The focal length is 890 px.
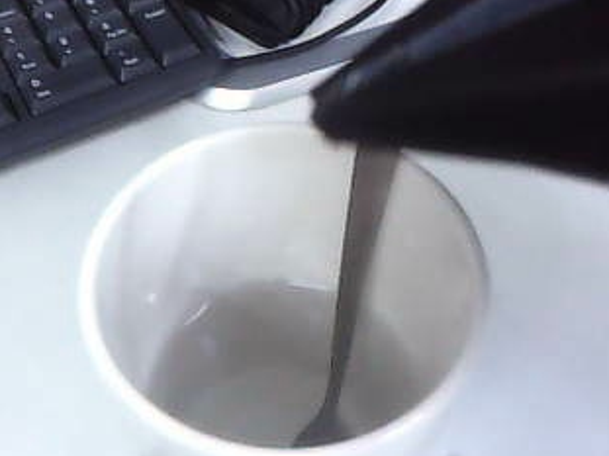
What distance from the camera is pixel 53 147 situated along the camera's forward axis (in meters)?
0.367

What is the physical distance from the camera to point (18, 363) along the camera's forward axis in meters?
0.305

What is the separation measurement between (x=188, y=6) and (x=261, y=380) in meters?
0.196

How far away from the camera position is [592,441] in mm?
298

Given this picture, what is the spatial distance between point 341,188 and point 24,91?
0.186 meters

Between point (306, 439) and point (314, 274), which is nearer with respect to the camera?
point (314, 274)

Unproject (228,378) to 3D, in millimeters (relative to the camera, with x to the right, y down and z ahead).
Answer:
(-25, 49, 288)

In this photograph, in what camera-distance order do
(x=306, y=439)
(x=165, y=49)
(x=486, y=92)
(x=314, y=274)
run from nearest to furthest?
(x=486, y=92) → (x=314, y=274) → (x=306, y=439) → (x=165, y=49)

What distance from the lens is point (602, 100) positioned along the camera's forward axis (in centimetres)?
16.8

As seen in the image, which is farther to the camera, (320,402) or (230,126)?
(230,126)

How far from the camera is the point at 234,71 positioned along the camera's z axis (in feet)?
1.265

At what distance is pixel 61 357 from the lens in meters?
0.308

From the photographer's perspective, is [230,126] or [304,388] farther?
[230,126]

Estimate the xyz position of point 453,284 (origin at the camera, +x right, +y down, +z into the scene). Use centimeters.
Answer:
(3.1, 1.2, 19.6)

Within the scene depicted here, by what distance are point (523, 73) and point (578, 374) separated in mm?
182

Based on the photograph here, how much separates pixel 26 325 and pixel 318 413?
11.1 centimetres

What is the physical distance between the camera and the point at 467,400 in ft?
1.000

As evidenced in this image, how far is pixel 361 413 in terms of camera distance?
27.3 centimetres

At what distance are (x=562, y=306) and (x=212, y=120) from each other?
15.7 cm

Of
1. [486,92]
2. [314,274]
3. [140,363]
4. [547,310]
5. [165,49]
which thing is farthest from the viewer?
[165,49]

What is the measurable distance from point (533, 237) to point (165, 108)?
160 millimetres

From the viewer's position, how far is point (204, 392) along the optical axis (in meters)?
0.285

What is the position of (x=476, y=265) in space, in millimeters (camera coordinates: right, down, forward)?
(34, 7, 185)
